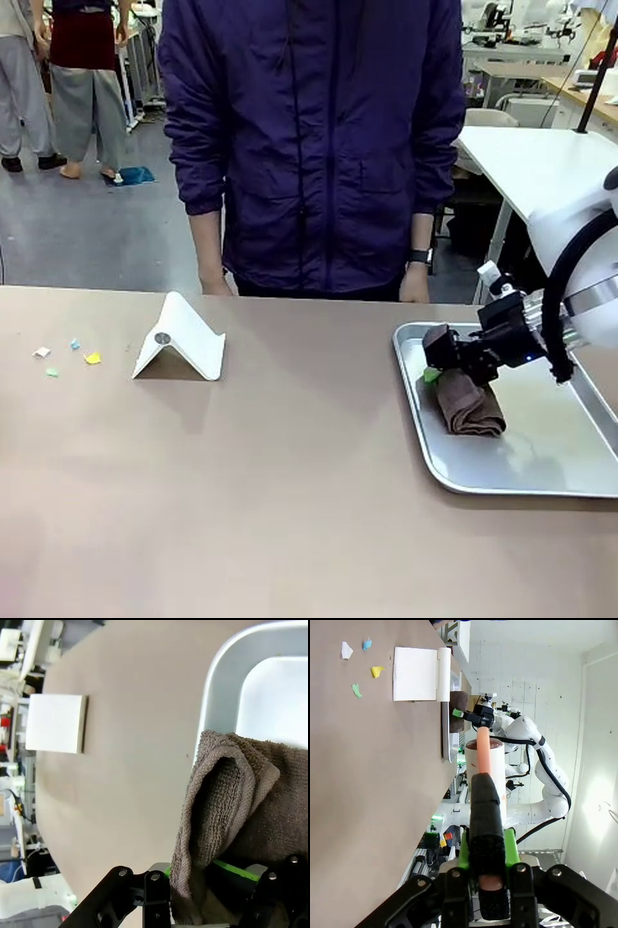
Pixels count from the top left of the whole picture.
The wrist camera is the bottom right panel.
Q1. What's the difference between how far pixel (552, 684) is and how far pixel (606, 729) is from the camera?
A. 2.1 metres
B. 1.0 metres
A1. B. 1.0 metres

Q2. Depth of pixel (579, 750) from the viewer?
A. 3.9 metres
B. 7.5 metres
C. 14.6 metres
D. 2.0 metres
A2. A. 3.9 metres

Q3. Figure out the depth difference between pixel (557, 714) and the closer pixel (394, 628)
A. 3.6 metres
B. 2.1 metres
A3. A. 3.6 metres

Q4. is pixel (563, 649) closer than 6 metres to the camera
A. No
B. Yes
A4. B. Yes

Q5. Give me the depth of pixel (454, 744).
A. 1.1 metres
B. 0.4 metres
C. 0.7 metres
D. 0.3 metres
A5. A. 1.1 metres

